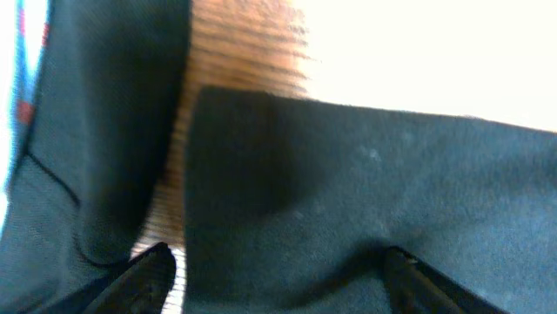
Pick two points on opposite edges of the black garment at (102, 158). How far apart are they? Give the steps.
True span ~ 4.2 cm
Opposite edges: (28, 141), (158, 171)
Apparent span = sqrt((158 - 28)**2 + (171 - 141)**2) = 133 px
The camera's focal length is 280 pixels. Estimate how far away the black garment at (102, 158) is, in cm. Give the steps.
Distance = focal length * true span / apparent span = 280 * 4.2 / 133 = 8.8 cm
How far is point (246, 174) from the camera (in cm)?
9.3
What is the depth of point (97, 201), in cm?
8.4
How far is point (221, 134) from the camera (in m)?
0.092
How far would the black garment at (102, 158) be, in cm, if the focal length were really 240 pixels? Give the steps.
Distance = focal length * true span / apparent span = 240 * 4.2 / 133 = 7.6 cm
